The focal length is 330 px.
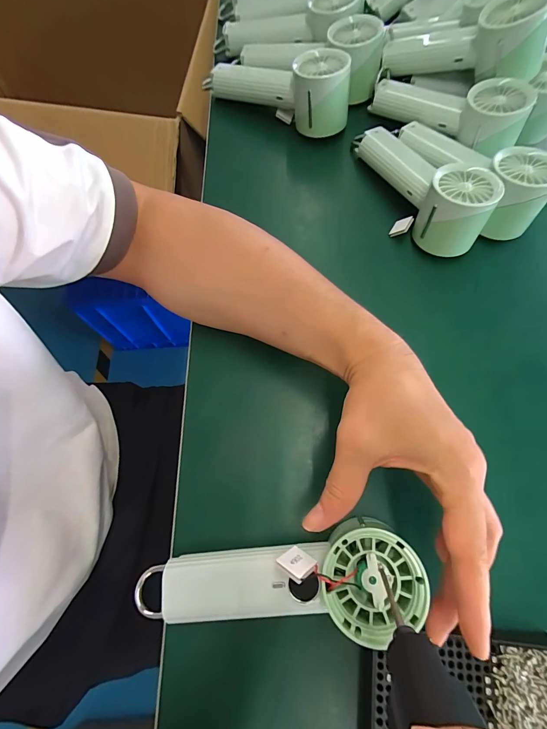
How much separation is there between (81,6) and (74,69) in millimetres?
122

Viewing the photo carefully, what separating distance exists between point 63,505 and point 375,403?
0.980ft

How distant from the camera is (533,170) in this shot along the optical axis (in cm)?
29.8

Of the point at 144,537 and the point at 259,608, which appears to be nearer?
the point at 259,608

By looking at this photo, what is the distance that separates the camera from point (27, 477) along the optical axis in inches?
11.12

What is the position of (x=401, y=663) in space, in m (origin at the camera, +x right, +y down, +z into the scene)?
(0.051, 0.119, 0.126)

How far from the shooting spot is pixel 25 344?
252mm

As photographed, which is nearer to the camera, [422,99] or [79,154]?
[79,154]

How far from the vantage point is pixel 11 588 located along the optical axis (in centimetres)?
26.6

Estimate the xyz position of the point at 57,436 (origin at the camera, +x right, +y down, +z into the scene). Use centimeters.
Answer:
(-19.0, 6.4, 29.6)

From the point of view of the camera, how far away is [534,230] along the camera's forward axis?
0.325 metres

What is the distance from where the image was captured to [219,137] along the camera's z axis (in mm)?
405

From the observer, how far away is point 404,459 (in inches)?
7.38

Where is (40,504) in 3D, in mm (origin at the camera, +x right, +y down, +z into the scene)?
(-202, 122, 293)

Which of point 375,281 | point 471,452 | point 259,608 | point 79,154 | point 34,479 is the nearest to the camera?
point 471,452

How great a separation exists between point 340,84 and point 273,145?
0.097 metres

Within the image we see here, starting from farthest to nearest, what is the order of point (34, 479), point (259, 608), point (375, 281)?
point (375, 281) → point (34, 479) → point (259, 608)

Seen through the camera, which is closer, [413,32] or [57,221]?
[57,221]

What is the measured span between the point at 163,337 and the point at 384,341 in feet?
3.212

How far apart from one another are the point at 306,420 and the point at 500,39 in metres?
0.411

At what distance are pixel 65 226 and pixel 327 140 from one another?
324mm

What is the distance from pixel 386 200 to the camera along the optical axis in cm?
35.5

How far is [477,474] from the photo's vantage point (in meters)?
0.170
